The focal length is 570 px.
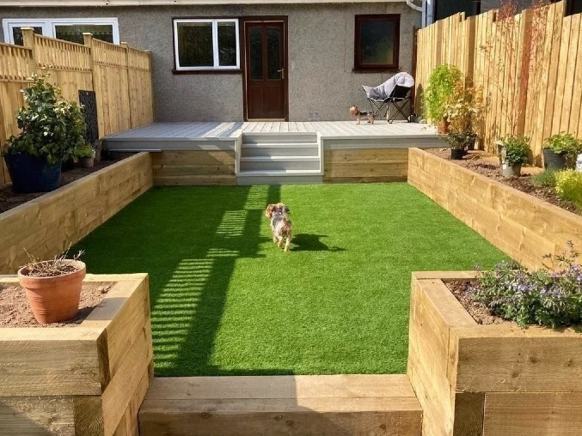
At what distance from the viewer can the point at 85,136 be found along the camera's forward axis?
782 cm

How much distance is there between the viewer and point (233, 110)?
42.5 ft

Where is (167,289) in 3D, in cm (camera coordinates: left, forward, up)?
(93, 429, -54)

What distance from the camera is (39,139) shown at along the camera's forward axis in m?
5.47

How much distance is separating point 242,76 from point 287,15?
1639mm

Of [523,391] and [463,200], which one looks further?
[463,200]

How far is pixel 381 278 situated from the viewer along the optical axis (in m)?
4.51

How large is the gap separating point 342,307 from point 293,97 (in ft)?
31.3

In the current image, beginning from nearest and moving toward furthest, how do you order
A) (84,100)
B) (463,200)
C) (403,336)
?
(403,336), (463,200), (84,100)

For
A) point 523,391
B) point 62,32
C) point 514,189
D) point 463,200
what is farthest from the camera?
point 62,32

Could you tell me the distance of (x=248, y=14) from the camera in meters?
12.5

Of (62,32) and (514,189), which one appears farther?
(62,32)

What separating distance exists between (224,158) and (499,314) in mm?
7019

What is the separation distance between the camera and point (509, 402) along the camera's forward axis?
2.14m

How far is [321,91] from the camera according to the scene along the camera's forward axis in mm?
12832

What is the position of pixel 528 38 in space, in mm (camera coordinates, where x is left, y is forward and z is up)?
(-2743, 6670, 2082)

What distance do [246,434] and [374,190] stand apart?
243 inches

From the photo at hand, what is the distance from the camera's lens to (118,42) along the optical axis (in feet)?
41.5

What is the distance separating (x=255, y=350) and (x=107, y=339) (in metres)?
1.22

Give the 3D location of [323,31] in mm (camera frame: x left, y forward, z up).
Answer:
(-710, 12525, 4069)

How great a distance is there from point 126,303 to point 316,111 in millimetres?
10900

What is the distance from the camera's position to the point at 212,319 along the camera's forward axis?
12.1ft

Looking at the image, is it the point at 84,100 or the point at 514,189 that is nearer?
the point at 514,189
